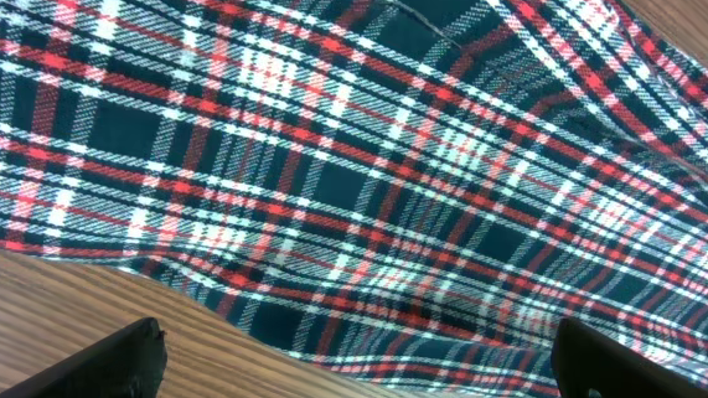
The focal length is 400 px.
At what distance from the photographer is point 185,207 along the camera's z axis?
0.185 metres

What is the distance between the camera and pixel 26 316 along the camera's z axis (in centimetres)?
20.0

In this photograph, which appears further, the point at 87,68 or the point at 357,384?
the point at 357,384

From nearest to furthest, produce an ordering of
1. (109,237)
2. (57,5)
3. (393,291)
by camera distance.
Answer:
1. (57,5)
2. (109,237)
3. (393,291)

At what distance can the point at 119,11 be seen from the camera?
0.153 m

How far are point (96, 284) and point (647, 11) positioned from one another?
0.295 m

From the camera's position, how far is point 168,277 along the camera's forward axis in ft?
0.648

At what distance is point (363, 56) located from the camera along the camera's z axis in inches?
6.75

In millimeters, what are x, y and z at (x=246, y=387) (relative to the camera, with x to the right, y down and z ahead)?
(-62, 109, 234)

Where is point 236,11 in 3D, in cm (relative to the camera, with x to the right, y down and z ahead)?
(-4.6, -7.4, 15.9)

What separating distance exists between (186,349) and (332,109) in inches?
5.95

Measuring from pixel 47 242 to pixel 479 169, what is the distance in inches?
7.96

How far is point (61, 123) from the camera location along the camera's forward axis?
0.537 feet

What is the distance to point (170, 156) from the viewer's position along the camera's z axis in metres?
0.176

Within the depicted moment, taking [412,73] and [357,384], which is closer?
[412,73]

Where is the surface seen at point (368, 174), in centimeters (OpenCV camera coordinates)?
(0.7, -1.2, 19.1)

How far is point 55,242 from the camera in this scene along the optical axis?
0.596 ft

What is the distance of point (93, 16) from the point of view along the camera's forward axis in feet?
0.499

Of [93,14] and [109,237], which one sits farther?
[109,237]

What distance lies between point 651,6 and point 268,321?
24.1 cm

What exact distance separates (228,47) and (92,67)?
2.09 inches

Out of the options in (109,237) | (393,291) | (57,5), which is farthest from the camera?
(393,291)

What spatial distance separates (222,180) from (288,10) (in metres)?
0.078
